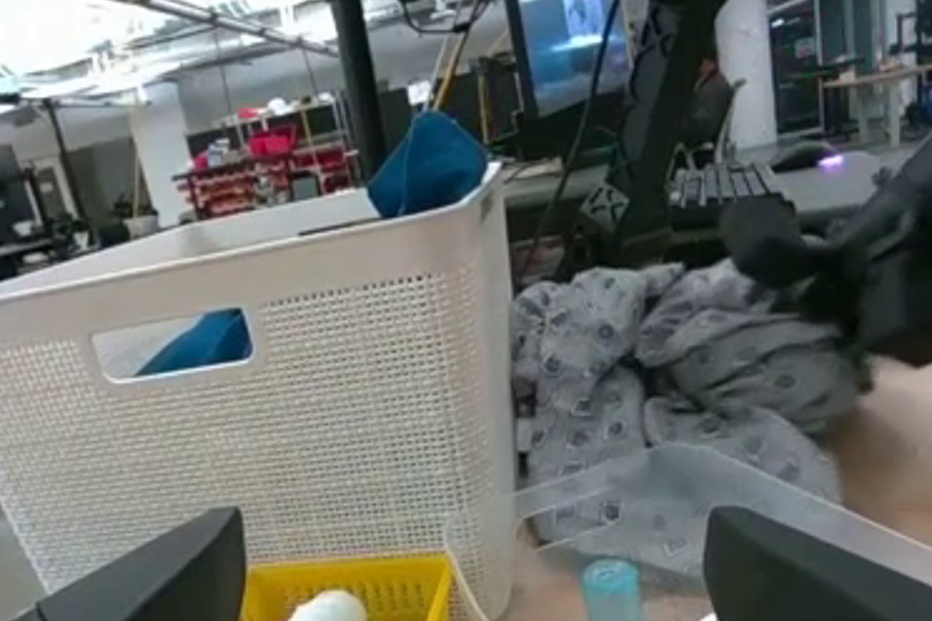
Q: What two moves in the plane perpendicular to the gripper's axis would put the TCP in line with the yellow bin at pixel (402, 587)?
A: 0.013 m left, then 0.169 m down
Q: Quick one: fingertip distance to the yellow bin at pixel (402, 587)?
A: Approx. 0.298 m
